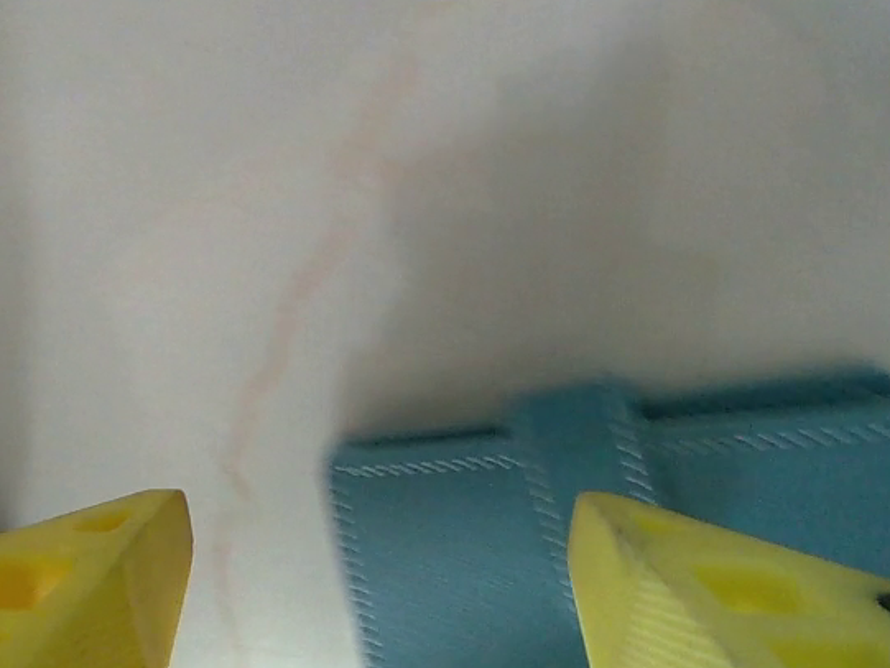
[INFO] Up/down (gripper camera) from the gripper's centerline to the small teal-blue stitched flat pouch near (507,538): Down.
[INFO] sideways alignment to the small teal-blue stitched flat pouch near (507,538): Right: 1 in.
